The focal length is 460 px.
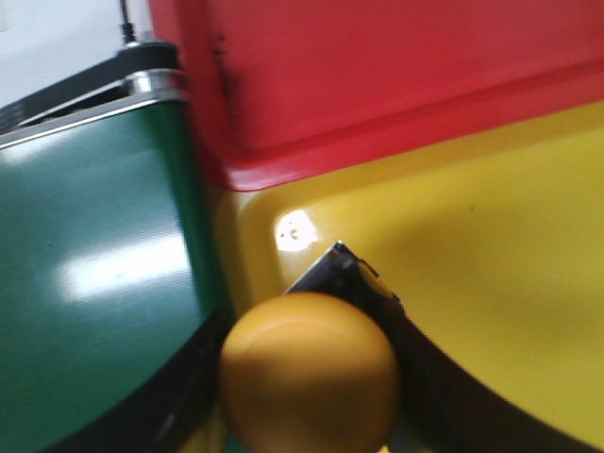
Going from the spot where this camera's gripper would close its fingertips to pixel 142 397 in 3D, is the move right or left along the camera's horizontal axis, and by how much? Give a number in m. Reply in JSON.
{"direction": "left", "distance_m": 0.028}

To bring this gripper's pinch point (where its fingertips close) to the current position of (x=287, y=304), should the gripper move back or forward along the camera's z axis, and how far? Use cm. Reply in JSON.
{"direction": "back", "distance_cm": 2.3}

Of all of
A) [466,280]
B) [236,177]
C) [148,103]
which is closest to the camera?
[148,103]

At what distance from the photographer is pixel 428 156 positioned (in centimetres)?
23.4

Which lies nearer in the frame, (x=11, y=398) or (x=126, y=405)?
(x=126, y=405)

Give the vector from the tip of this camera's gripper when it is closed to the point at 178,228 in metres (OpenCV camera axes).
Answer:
(-0.052, -0.027, 0.071)

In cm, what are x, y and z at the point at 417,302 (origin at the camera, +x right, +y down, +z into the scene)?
(6.0, 4.6, 24.5)

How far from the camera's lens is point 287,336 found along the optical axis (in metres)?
0.090

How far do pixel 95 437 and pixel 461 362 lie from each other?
0.700 ft

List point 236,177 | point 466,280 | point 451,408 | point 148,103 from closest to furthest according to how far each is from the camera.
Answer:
1. point 451,408
2. point 148,103
3. point 236,177
4. point 466,280

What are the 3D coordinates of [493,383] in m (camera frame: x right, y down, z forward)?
(0.097, 0.086, 0.240)

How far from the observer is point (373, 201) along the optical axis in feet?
0.807

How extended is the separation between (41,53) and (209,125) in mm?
120

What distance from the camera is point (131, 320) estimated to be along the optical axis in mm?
191

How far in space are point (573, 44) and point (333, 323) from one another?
0.734 feet

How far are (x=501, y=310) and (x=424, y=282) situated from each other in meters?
0.041

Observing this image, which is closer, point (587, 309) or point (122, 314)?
point (122, 314)

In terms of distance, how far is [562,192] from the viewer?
0.779 feet

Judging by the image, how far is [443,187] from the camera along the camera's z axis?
243mm

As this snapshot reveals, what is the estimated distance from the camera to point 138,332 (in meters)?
0.190

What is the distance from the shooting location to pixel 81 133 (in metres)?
0.191

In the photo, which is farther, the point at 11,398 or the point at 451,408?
the point at 11,398

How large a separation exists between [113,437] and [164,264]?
0.127 m

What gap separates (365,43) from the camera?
247 mm

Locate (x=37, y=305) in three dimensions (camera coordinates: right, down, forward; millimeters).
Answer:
(-112, 37, 196)

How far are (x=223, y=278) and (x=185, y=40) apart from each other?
122mm

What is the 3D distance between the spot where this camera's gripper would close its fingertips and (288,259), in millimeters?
133
